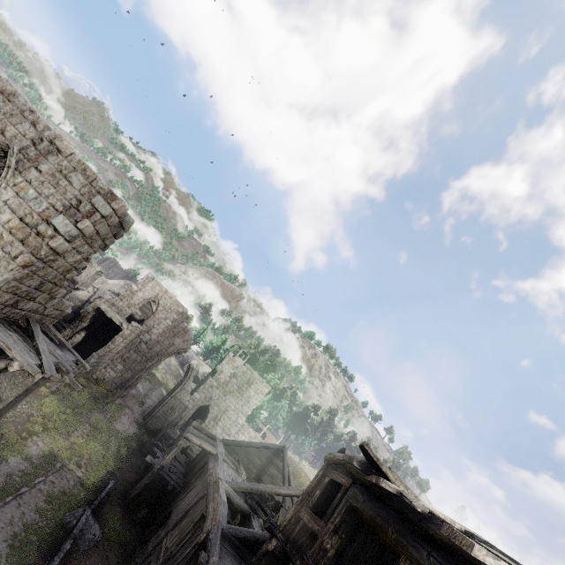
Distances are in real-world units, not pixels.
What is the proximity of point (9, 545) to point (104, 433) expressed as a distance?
11.4 meters

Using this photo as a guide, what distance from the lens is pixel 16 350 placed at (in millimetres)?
8055

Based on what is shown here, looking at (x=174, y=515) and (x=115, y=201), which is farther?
(x=174, y=515)

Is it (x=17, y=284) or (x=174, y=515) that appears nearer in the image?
(x=17, y=284)

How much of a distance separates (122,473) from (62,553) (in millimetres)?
9235

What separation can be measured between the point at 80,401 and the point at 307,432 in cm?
5320

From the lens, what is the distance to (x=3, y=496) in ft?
38.6

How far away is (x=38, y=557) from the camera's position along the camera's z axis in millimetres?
11102

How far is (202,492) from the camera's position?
14.9 metres

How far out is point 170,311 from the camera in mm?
31250

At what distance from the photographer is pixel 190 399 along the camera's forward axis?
29.9m

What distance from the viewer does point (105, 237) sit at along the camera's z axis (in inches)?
391

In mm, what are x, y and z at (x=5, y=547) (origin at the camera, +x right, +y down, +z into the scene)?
(-10088, 9669, 10297)

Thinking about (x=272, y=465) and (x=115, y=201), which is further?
(x=272, y=465)

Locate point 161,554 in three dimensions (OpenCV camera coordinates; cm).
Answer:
(-525, 1179, 1223)

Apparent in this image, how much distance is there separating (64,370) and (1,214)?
18.1ft

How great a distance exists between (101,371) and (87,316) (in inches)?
267

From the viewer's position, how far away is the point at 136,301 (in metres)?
30.6

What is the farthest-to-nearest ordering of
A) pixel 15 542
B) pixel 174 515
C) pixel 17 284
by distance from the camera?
pixel 174 515 > pixel 15 542 > pixel 17 284

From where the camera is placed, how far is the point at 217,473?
15.4 m

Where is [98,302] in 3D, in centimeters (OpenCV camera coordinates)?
(-1588, 171, 2438)

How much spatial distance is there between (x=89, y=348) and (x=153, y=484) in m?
14.6

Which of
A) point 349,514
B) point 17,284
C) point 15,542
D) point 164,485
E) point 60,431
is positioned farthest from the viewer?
point 164,485
